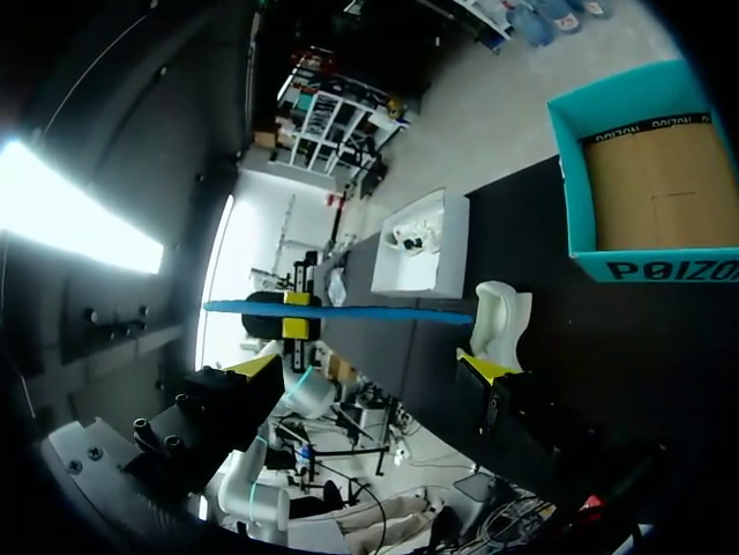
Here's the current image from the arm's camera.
what is distance of the surface at (181, 223) to the camera Answer: Roughly 3.67 metres.
What's the z-distance of the surface at (452, 117) from the camera? Answer: Roughly 2.11 metres.
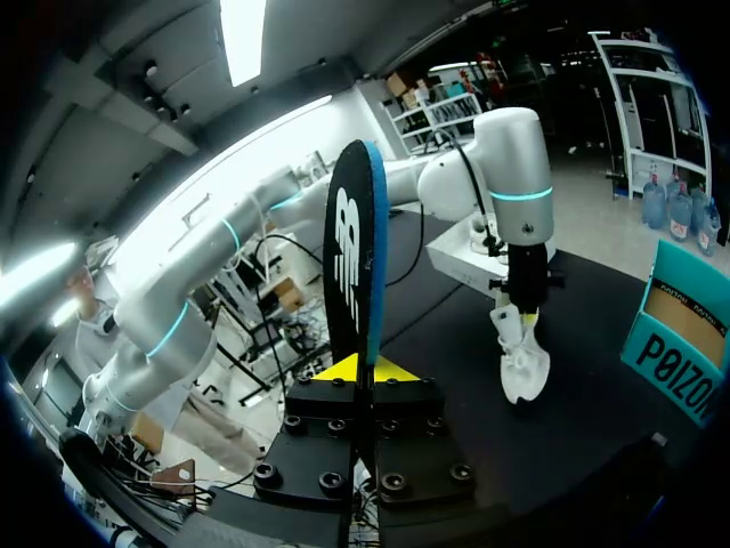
what is distance of the surface at (371, 80) to the camera Answer: Roughly 4.09 metres.
What's the z-distance of the surface at (242, 339) from the camera? Answer: Roughly 2.00 metres.
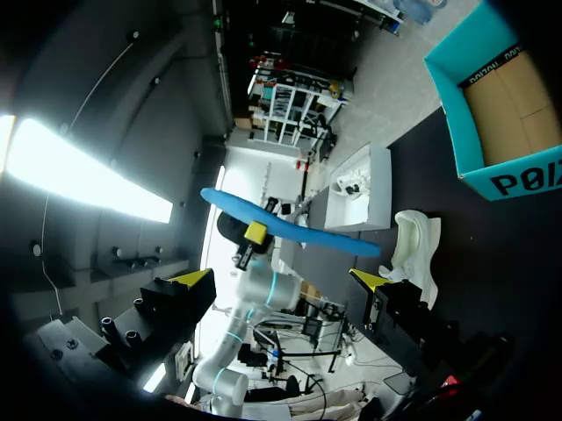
what is distance of the surface at (279, 60) to the camera Answer: Roughly 2.74 metres.
What's the z-distance of the surface at (210, 159) from the camera? Answer: Roughly 5.02 metres.
